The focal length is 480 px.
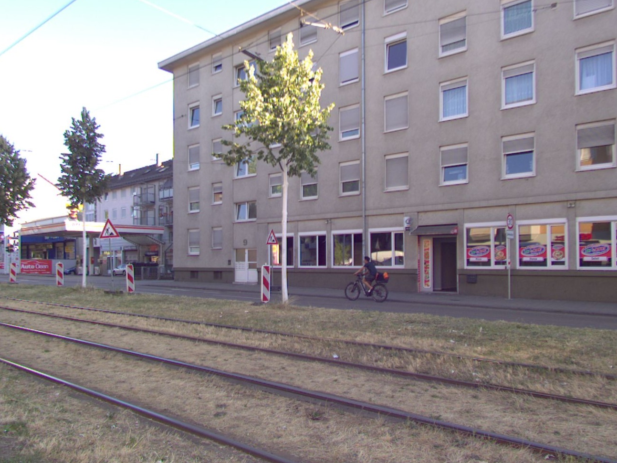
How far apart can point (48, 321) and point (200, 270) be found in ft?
61.8

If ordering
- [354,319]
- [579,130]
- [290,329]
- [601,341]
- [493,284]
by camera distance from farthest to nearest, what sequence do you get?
[493,284] → [579,130] → [354,319] → [290,329] → [601,341]

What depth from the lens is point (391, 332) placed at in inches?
357

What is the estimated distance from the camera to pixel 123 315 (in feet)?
39.7

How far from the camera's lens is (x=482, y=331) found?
875cm

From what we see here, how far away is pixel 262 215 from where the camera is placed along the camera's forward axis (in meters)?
26.9

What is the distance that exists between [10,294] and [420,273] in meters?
17.9

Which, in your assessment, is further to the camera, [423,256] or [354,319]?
[423,256]

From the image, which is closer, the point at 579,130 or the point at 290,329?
the point at 290,329

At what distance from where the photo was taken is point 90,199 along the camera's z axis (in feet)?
62.3

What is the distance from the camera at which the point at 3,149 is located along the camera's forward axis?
2555 cm

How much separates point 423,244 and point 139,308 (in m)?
12.7

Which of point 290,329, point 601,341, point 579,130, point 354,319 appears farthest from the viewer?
point 579,130

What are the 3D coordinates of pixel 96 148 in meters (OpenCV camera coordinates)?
(-8.80, -3.35, 19.33)

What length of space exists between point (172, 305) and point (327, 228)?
11322 mm

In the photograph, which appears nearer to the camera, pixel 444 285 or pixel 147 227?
pixel 444 285

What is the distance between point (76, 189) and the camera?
1891cm

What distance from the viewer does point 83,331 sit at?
30.7 feet

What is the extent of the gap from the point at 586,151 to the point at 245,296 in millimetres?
15259

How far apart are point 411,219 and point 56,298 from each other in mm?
15123

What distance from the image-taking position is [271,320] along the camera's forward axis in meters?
11.0

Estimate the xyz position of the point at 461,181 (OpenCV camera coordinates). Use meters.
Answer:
(6.39, -2.04, 20.55)

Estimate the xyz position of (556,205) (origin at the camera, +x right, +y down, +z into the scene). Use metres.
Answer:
(9.13, -0.91, 18.38)
